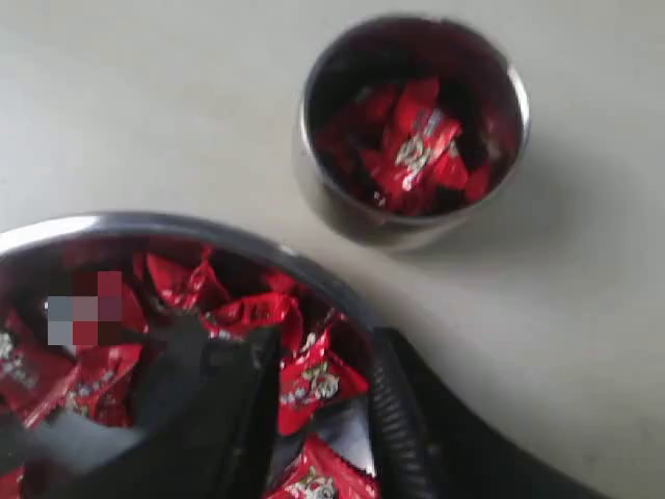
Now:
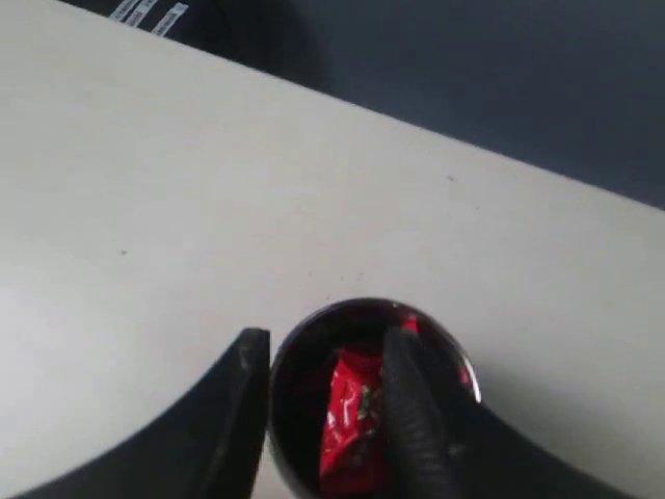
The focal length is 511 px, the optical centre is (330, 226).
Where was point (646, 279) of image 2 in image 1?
out of view
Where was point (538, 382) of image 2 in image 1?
[543, 132]
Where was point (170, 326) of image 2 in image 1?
[154, 56]
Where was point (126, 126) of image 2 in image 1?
out of view
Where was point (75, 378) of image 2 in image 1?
[50, 106]
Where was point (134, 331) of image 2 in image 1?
[112, 58]
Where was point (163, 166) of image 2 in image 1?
out of view
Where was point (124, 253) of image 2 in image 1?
out of view
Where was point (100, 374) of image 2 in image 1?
[78, 103]
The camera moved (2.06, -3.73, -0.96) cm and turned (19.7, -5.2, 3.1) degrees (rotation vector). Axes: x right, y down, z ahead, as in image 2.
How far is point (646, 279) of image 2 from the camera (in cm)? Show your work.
Match in image 1: out of view, so can't triangulate
Depth ≈ 23.9 cm
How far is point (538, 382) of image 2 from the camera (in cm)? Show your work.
Match in image 1: (543, 132)
Lens distortion: small
Corrected for the turn = (543, 132) rotated by (-19.7, 5.2, -3.1) degrees = (597, 296)
Parallax in y = 296 − 382 = -86 px
Pixels from centre = 296 − 226 = 70 px
Depth = (focal length × move down − pixels from centre × move ahead) ÷ parallax = (511 × (-3.73) − 70 × (-0.96)) ÷ (-86) = (-1906.03 − (-67.2)) ÷ (-86) = -1838.83 ÷ (-86) = 21.4 cm
